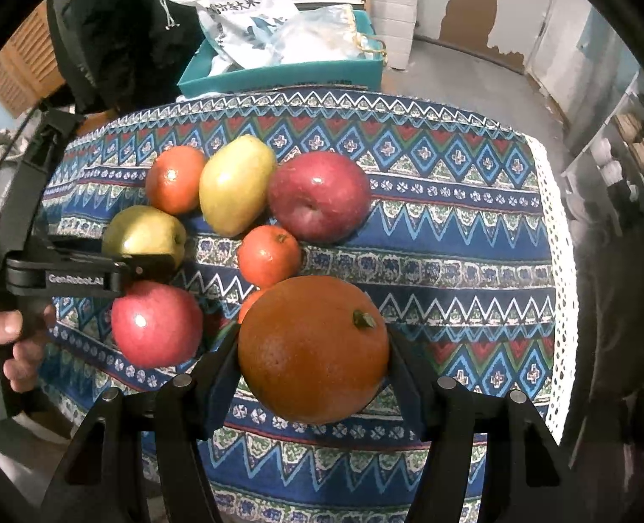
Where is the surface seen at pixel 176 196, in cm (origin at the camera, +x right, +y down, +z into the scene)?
(-12.1, -5.5, 19.1)

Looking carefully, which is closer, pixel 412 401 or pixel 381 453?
pixel 412 401

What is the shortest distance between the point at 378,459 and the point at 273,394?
0.130 metres

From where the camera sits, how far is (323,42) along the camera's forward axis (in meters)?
0.329

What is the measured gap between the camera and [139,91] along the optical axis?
0.435 metres

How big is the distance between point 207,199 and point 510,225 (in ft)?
0.873

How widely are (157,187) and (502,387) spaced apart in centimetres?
33.1

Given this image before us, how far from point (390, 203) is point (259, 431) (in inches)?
8.45

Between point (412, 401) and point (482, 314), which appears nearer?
point (412, 401)

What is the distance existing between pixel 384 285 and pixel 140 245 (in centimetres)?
19.4

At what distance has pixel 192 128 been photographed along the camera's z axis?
254 millimetres

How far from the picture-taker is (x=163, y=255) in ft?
0.574

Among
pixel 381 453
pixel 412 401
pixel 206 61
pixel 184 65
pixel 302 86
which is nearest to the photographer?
pixel 412 401

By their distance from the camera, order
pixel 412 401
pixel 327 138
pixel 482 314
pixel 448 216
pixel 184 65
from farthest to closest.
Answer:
1. pixel 184 65
2. pixel 327 138
3. pixel 448 216
4. pixel 482 314
5. pixel 412 401

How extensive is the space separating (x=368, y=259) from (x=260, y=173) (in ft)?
0.353

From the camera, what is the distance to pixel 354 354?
0.086m

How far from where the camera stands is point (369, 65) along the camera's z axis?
1.045 feet

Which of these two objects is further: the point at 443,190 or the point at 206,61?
the point at 206,61

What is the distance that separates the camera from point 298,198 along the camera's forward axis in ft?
0.560

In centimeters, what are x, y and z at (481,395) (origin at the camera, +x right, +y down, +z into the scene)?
(5.4, 4.5, 6.8)

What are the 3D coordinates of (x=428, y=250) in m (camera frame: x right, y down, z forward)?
(0.089, -0.009, 0.207)

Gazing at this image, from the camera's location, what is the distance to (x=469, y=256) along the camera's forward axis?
19.9 cm

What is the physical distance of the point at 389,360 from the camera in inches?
3.85
